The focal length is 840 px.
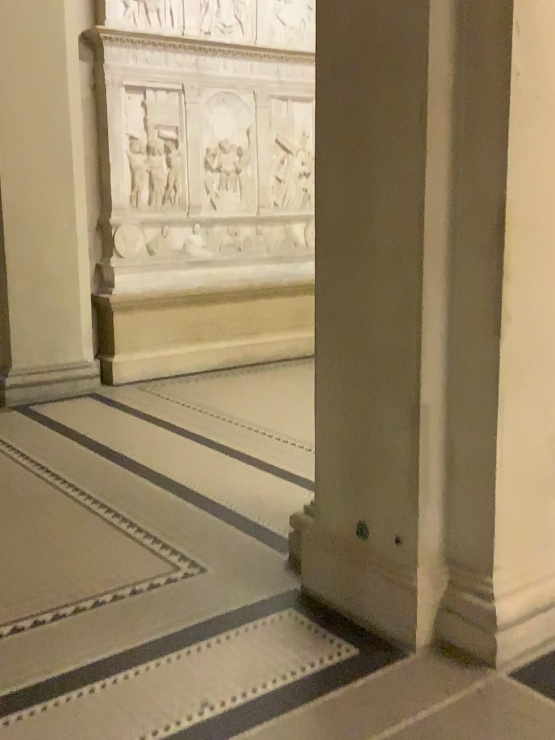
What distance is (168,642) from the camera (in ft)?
9.61

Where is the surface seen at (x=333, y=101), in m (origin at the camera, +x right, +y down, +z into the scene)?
(0.20, -0.94, 2.93)

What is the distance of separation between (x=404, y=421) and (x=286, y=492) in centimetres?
167

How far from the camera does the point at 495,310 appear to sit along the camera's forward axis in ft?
9.09

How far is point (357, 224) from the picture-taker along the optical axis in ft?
9.66

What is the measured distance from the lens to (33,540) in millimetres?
3782

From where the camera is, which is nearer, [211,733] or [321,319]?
[211,733]

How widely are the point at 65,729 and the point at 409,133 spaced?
208 cm

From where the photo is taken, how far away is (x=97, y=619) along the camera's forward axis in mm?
3096

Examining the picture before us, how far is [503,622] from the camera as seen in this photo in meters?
2.87

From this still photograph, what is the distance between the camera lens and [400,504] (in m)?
2.94

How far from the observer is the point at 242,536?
385cm

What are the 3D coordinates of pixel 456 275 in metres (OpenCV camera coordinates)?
(0.60, -0.32, 2.84)

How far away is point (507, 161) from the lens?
8.72ft

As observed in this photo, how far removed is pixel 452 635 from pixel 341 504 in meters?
0.60

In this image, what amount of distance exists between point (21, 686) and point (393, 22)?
240 centimetres

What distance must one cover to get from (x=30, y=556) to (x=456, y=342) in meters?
2.03

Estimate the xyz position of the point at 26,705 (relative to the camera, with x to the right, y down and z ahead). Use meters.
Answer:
(-0.76, 1.01, 2.58)

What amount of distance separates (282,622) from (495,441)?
3.29 feet
